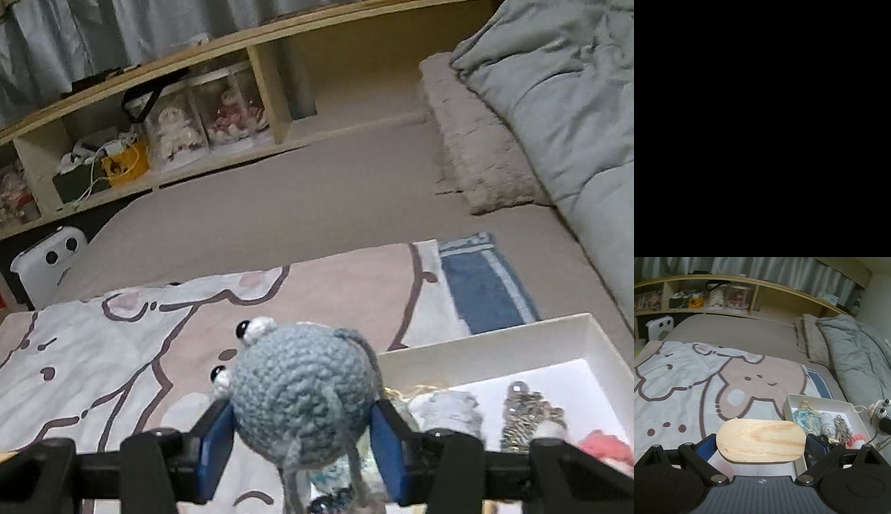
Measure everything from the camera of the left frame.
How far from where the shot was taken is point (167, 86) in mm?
1151

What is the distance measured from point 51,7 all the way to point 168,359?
1.359m

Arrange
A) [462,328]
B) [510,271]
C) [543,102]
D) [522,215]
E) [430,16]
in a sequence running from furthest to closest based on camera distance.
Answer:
[430,16] > [522,215] > [543,102] > [510,271] > [462,328]

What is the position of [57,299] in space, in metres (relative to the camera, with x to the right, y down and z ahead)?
(-0.471, 0.071, 0.806)

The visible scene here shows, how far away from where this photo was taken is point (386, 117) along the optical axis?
115.4 cm

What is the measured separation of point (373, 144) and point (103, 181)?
746mm

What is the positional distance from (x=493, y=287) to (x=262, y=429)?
18.01 inches

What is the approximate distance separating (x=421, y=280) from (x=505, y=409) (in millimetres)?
229

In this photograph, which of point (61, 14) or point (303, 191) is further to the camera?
point (61, 14)

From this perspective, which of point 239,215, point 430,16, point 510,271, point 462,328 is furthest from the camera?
point 430,16

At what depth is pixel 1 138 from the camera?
3.731ft

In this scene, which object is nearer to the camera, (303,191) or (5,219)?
(303,191)

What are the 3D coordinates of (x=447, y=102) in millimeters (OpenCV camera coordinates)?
(235, -281, 840)

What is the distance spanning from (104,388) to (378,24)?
1.134m

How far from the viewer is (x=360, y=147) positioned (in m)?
1.063

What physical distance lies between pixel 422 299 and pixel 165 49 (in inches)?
46.22

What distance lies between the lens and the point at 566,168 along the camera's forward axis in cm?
56.6

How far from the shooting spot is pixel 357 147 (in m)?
1.074

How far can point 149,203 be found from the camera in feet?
3.741

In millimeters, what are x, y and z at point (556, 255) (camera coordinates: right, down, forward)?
(314, -6, 592)

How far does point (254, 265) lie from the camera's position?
0.742 metres

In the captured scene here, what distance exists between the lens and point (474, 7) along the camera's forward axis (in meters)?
1.188
